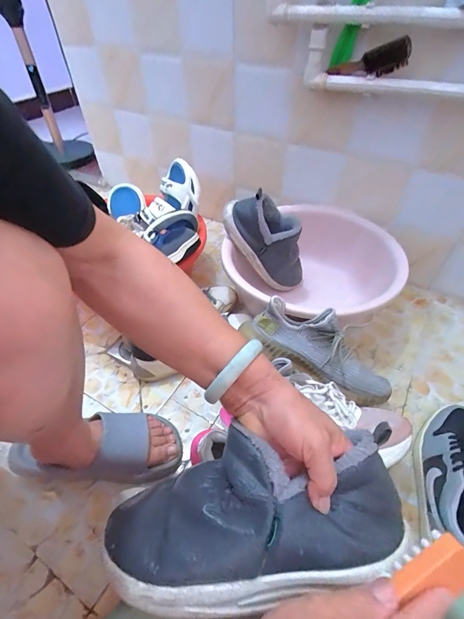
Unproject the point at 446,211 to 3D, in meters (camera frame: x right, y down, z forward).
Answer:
(0.516, -0.235, 0.778)

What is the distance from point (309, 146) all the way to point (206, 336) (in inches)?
28.72

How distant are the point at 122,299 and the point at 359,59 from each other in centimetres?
54.6

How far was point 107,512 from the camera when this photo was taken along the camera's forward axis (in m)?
0.493

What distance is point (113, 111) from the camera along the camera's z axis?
0.915 meters

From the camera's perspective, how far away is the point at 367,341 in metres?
0.753

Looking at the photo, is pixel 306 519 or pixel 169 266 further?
pixel 169 266

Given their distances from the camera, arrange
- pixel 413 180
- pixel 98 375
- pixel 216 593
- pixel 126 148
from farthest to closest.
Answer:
pixel 126 148 → pixel 413 180 → pixel 98 375 → pixel 216 593

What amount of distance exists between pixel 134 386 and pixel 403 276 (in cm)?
65.2

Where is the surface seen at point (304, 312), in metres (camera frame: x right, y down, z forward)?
(0.130, 0.006, 0.576)

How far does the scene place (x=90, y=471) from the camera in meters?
0.504

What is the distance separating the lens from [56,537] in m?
0.470

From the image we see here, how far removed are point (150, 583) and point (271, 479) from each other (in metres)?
0.125

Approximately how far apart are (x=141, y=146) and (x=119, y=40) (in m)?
0.248

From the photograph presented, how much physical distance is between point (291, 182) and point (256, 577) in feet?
3.310

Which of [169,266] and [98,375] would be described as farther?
[98,375]

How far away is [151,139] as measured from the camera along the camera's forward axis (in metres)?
0.920

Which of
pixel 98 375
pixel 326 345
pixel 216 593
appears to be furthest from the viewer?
pixel 98 375

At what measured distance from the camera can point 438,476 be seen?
0.477m

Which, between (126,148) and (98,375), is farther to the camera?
(126,148)

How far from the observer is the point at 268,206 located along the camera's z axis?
2.302 feet

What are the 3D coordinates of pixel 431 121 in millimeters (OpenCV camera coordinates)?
(362, -342, 587)

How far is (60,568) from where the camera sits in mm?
441
